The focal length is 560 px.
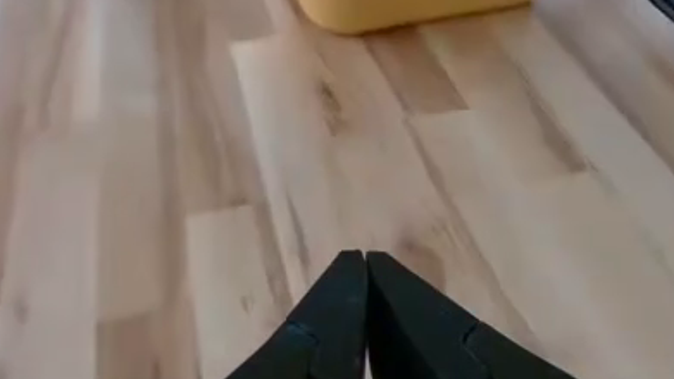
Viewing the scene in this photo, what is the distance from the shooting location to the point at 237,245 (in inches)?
10.85

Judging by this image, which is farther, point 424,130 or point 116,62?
point 116,62

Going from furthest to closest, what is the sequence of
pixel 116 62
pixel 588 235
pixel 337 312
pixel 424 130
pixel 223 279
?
pixel 116 62 → pixel 424 130 → pixel 588 235 → pixel 223 279 → pixel 337 312

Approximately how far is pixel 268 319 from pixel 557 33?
0.954ft

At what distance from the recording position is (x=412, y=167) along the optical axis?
0.312m

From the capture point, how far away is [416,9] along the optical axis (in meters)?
0.383

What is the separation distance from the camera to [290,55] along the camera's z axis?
37.4 cm

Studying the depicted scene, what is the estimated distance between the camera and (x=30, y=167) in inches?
12.02

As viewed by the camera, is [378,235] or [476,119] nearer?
[378,235]

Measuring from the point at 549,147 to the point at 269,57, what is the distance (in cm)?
18.6

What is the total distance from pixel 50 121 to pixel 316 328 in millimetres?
314

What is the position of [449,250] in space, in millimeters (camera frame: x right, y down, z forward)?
(54, 30, 276)

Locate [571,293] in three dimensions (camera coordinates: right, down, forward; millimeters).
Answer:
(108, 48, 262)

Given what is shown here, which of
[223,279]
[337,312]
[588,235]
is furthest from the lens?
[588,235]

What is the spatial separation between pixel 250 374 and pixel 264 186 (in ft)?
0.796

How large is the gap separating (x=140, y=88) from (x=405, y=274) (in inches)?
11.87

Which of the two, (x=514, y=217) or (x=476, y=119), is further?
(x=476, y=119)

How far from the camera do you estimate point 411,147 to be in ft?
1.056

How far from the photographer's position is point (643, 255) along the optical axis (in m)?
0.276

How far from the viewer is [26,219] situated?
282 mm

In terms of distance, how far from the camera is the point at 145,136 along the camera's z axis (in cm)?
32.3

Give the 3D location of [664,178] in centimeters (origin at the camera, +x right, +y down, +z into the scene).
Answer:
(17.8, -0.6, 30.9)

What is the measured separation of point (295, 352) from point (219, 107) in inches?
11.49
